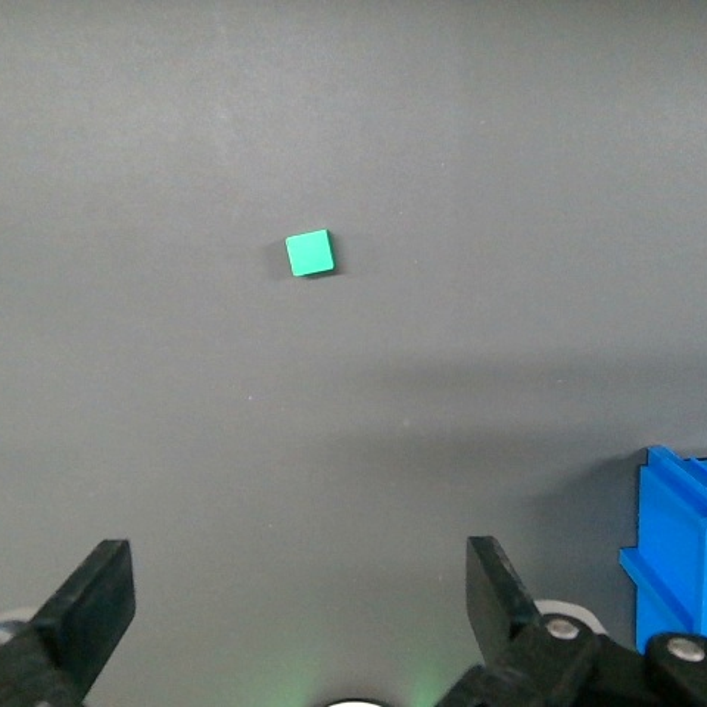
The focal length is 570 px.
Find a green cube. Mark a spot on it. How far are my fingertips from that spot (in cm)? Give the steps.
Where the fingertips would meet: pixel (301, 575), depth: about 16.4 cm
Green cube: pixel (308, 249), depth: about 50.8 cm
Ahead = object depth - fingertip depth = 50.8 - 16.4 = 34.4 cm
Right of the fingertips: about -1.5 cm
Down from the fingertips: about -16.0 cm
Total distance = sqrt(ahead^2 + right^2 + down^2) = sqrt(34.4^2 + (-1.5)^2 + (-16.0)^2) = 38.0 cm
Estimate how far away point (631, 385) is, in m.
0.559
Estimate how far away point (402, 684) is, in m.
0.649
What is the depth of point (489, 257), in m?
0.535
